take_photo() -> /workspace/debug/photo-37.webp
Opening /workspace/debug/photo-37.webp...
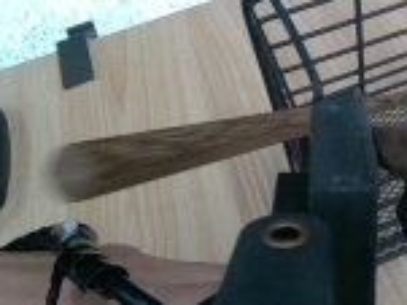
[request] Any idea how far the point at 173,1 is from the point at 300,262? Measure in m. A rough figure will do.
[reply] Looks like 1.41 metres.
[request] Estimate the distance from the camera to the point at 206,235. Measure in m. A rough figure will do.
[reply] Roughly 0.32 metres.
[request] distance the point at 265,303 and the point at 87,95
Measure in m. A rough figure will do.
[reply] I get 0.35 metres.
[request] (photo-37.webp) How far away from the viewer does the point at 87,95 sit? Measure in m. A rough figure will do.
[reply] I'd say 0.40 metres.
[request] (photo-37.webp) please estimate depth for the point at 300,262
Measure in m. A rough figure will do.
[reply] 0.07 metres, roughly.
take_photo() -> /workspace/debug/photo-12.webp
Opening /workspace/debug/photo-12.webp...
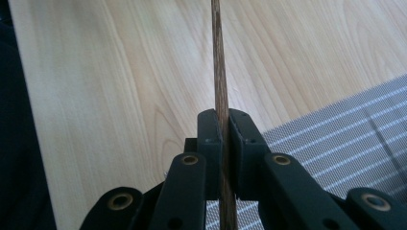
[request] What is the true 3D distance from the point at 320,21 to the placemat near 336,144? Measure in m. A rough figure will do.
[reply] Roughly 0.13 metres in a straight line.
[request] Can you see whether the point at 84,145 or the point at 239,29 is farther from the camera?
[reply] The point at 239,29 is more distant.
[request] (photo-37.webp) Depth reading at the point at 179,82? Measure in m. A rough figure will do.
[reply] 0.38 metres or so.
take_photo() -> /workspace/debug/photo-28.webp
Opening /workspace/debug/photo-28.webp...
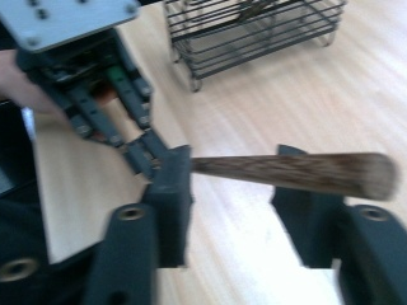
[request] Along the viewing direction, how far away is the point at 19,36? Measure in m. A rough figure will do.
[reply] Looks like 0.16 metres.
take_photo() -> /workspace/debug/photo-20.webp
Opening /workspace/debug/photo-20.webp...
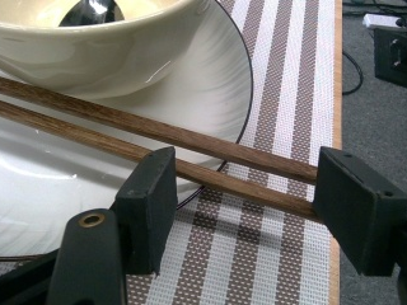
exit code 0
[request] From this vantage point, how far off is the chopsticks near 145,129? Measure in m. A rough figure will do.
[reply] 0.10 metres from the camera.
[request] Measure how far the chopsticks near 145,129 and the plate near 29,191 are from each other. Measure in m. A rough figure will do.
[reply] 0.07 metres or so.
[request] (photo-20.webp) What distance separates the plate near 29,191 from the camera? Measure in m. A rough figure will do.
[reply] 0.13 metres from the camera.
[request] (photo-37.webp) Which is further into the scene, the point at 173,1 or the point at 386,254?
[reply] That's the point at 173,1.
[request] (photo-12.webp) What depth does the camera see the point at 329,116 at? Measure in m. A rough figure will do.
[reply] The point at 329,116 sits about 0.19 metres away.
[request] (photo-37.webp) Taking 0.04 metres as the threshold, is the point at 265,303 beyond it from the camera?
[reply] Yes
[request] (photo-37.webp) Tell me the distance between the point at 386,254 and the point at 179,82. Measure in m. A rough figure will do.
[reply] Roughly 0.17 metres.
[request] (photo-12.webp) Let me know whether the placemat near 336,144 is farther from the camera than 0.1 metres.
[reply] Yes
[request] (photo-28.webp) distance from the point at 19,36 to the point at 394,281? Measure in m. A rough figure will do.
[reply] My estimate is 0.20 metres.
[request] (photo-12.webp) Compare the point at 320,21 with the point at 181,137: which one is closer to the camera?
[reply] The point at 181,137 is the nearer one.
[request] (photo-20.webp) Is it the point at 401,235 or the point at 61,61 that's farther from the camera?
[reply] The point at 61,61, by depth.
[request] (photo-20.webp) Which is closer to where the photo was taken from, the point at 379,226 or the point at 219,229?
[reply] The point at 379,226 is nearer.
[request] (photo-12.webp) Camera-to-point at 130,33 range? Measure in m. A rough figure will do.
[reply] It's about 0.20 metres away.
